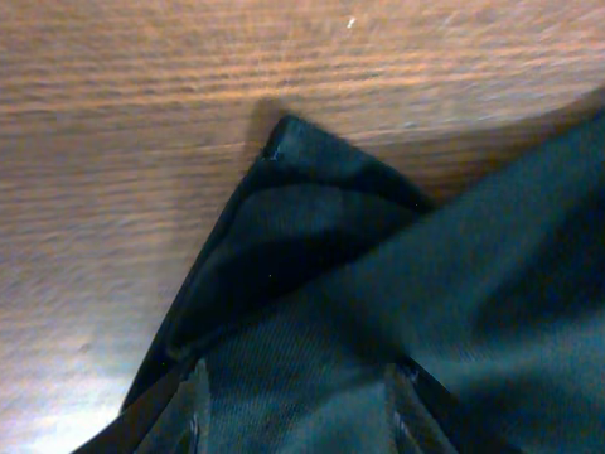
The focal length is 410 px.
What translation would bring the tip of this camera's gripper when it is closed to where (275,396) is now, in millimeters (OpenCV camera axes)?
(-5, 9, 8)

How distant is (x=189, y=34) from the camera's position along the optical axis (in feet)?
0.31

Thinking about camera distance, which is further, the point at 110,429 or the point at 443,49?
the point at 443,49

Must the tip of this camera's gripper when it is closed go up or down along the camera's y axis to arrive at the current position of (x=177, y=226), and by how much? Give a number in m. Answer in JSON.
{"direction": "up", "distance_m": 0.034}

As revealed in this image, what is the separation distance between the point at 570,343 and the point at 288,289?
0.08m

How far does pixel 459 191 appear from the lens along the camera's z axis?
108 mm

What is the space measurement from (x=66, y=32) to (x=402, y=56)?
79 millimetres

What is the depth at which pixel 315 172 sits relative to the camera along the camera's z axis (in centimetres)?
10.2

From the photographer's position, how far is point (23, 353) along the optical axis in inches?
4.28

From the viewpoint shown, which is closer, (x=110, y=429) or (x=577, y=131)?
(x=110, y=429)

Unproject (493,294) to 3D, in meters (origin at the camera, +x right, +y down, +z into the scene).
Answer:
(0.051, 0.018, 0.110)

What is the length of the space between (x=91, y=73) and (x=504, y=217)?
4.27 inches

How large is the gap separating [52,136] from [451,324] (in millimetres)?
111

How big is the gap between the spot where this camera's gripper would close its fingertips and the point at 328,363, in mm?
11

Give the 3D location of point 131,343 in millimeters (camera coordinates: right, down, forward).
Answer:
(-46, 32, 111)

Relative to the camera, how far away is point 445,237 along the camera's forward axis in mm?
106

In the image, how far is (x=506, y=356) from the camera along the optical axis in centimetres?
10.8

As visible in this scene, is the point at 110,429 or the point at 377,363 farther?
the point at 377,363

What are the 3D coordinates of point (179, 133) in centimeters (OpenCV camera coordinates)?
(-3.0, -2.3, 10.0)

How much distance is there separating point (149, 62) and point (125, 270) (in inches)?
2.05

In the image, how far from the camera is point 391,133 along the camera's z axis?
10.3cm

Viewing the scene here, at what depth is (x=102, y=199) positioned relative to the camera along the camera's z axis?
102 millimetres

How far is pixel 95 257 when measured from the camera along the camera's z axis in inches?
4.12

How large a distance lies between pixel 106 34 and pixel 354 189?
69 millimetres

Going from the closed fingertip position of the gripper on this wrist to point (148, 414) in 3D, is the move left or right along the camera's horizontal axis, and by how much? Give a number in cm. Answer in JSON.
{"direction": "left", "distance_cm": 2.3}
